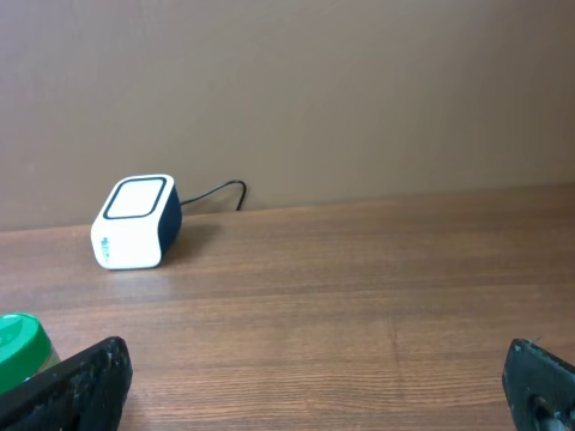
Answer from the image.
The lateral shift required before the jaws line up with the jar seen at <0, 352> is 21 centimeters left.
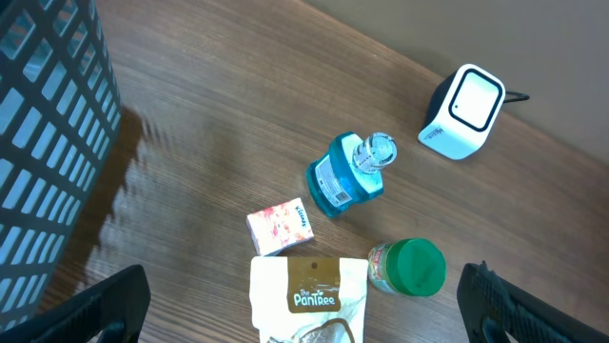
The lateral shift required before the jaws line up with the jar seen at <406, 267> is 12 centimeters right.
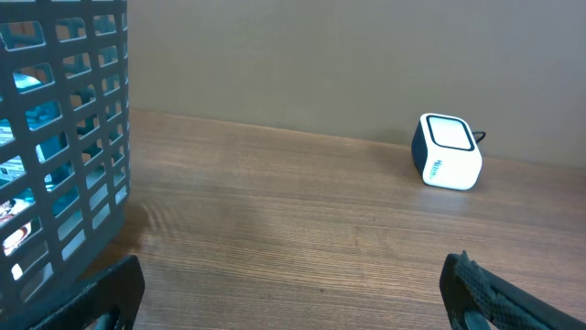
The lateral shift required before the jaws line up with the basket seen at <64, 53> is 15 centimeters left.
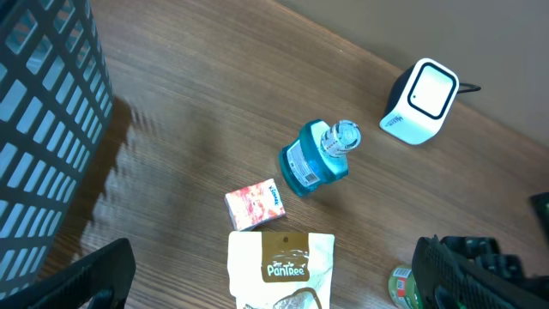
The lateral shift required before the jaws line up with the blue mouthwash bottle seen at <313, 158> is 4 centimeters right.
